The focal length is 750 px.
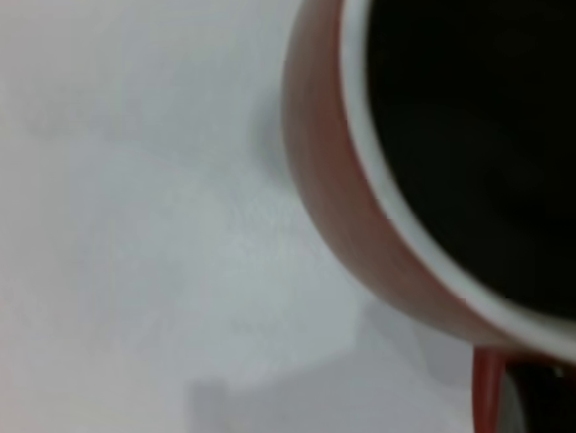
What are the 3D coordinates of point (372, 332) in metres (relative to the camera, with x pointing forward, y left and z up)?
(0.201, -0.023, -0.031)

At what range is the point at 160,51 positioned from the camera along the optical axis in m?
0.198

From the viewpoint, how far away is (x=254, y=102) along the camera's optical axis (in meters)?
0.199

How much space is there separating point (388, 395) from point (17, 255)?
10.4 centimetres

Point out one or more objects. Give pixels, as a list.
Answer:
- coffee (530, 99)
- cup (345, 212)

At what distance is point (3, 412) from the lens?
0.199 metres

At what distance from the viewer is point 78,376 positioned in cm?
19.9

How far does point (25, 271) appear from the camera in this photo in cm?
19.8

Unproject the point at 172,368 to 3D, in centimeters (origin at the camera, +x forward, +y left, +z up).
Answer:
(20.0, 3.0, -4.0)

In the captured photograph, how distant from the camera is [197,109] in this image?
199 mm

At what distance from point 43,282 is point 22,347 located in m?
0.018

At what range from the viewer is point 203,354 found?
0.657 feet

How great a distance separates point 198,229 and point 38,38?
0.064 m

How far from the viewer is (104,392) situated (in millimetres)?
200
